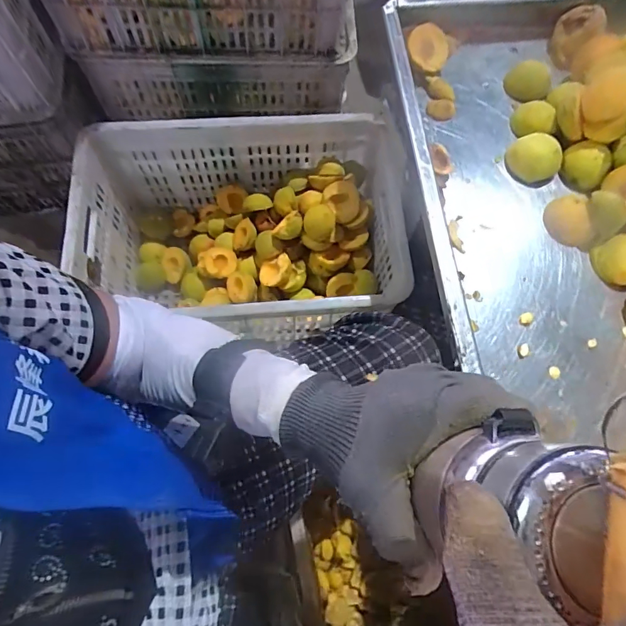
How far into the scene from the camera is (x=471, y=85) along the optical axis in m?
0.62

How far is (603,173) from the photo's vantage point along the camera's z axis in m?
0.54

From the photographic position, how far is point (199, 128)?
2.399 ft

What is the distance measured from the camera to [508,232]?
54.8cm

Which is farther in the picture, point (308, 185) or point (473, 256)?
point (308, 185)

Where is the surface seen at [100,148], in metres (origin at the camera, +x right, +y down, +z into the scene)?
(-0.368, -0.285, 0.746)

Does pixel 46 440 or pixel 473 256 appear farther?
pixel 473 256

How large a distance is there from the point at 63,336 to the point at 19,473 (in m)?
0.10

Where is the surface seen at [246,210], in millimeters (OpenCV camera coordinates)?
(-129, -199, 835)

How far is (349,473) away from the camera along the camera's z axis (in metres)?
0.24

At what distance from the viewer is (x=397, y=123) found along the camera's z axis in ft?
2.38

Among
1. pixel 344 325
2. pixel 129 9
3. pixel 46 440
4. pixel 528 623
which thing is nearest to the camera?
pixel 528 623

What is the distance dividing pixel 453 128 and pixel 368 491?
1.746ft

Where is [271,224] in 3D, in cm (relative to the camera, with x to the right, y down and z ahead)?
(-8.2, -17.4, 84.6)

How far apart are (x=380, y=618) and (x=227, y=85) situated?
96.9 centimetres

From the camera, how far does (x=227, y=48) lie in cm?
77.3

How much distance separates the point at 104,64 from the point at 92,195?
0.790 feet

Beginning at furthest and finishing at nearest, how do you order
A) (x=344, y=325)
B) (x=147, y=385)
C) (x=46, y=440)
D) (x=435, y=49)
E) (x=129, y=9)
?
1. (x=129, y=9)
2. (x=435, y=49)
3. (x=344, y=325)
4. (x=147, y=385)
5. (x=46, y=440)

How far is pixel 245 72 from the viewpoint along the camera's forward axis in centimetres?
79.4

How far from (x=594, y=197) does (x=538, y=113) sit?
0.468 feet

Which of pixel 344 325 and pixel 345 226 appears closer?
pixel 344 325

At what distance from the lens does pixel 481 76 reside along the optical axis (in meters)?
0.62

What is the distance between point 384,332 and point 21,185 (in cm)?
83.8
